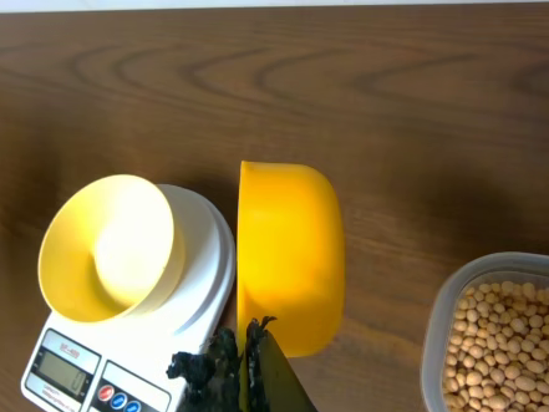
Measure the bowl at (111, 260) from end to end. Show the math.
Actual size ≈ 11.0 cm
Opposite edges: (94, 182), (122, 313)
Size in pixels = √((122 − 94)² + (313 − 182)²) = 134 px
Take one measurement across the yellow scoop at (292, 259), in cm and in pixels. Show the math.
Actual size ≈ 3.0 cm
Opposite edges: (238, 259), (344, 260)
Size in pixels = √((344 − 238)² + (260 − 259)²) = 106 px
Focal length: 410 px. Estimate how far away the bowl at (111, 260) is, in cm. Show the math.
Distance from the camera = focal length × actual size ÷ size in pixels = 410 × 11.0 ÷ 134 = 33.7 cm
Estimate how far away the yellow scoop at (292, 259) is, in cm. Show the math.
Distance from the camera = focal length × actual size ÷ size in pixels = 410 × 3.0 ÷ 106 = 11.6 cm
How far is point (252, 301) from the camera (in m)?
0.11
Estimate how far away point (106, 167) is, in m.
0.46
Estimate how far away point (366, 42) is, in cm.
41.2
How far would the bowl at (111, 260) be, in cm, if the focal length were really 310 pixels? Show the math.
Distance from the camera = focal length × actual size ÷ size in pixels = 310 × 11.0 ÷ 134 = 25.4 cm
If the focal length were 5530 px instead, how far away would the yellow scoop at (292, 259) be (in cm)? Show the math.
Distance from the camera = focal length × actual size ÷ size in pixels = 5530 × 3.0 ÷ 106 = 156.5 cm
